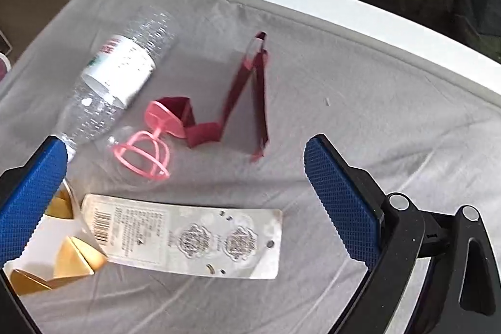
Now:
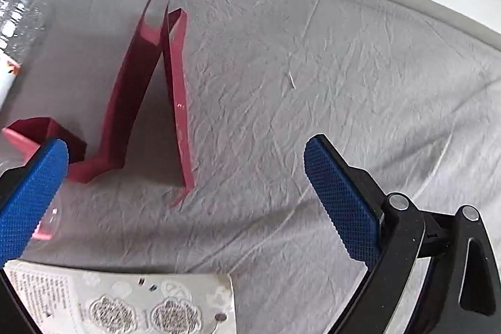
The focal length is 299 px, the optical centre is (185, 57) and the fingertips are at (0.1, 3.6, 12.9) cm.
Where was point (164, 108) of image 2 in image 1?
[249, 108]
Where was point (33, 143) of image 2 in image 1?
[171, 112]
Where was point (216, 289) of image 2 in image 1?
[271, 221]
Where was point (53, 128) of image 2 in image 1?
[188, 106]
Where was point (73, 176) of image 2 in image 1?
[186, 142]
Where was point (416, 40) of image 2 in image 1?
[415, 86]
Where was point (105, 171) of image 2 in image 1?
[206, 142]
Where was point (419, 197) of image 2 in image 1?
[410, 192]
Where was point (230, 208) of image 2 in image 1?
[285, 171]
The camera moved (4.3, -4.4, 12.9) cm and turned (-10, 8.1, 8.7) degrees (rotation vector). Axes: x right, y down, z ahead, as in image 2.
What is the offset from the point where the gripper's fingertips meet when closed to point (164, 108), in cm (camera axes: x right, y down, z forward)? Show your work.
In image 1: (249, 108)
Lens distortion: small
With the camera's turn undone = (249, 108) rotated by (10, -8.1, -8.7) degrees = (208, 48)
Shift in y = 48 - 108 = -60 px
Pixels from centre = 48 - 57 = -9 px
Depth = (focal length * move down - pixels from centre * move ahead) / shift = (299 * (-4.4) - (-9) * 12.9) / (-60) = (-1315.6 - (-116.1)) / (-60) = -1199.5 / (-60) = 20.0 cm
Right of the camera = (x - centre x) * depth / focal length = (164 - 185) * 20.0 / 299 = -1.4 cm
Down from the camera = (y - centre y) * depth / focal length = (108 - 57) * 20.0 / 299 = 3.4 cm
Offset = (right, down, depth) - fingertips = (-1.4, 3.4, 20.0) - (0.1, 3.6, 12.9) = (-1.5, -0.2, 7.1) cm
Between the fingers? no
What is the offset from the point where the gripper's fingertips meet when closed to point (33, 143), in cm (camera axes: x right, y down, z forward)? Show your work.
In image 1: (171, 112)
Lens distortion: too large to triangulate
Estimated depth ≈ 15.9 cm
Right of the camera ≈ -9.2 cm
Down from the camera ≈ 5.2 cm
Offset = (right, down, depth) - fingertips = (-9.2, 5.2, 15.9) - (0.1, 3.6, 12.9) = (-9.3, 1.6, 3.0) cm
Between the fingers? no
